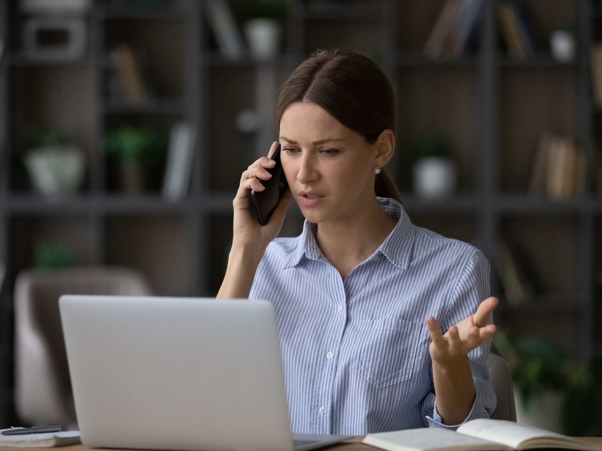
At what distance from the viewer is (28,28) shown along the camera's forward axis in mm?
7093

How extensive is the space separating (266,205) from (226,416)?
124cm

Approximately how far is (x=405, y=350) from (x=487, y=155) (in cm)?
423

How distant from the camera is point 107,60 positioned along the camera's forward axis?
7.06 meters

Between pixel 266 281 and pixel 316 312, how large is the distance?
25 centimetres

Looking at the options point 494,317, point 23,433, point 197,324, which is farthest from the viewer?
point 494,317

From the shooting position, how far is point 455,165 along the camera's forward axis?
7368 millimetres

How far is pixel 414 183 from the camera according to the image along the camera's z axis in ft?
23.8

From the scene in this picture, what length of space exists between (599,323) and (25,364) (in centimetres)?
310

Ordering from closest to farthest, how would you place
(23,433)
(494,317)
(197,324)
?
1. (197,324)
2. (23,433)
3. (494,317)

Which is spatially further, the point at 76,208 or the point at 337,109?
the point at 76,208

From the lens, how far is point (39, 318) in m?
6.00

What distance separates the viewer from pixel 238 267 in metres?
3.03

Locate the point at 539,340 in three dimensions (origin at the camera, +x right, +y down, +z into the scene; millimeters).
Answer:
(1083, 523, 6348)

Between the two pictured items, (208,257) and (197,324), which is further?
(208,257)

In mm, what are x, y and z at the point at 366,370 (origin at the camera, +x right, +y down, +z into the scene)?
(128, 285, 2746)

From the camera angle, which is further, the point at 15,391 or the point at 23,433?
the point at 15,391

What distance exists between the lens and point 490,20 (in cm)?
682

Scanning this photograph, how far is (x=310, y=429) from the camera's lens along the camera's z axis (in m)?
2.82

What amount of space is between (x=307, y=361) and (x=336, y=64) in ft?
2.03

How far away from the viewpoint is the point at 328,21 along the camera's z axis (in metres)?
7.23

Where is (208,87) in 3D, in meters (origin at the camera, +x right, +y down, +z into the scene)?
(-0.48, -0.73, 7.33)

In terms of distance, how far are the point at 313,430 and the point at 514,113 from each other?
4755 millimetres
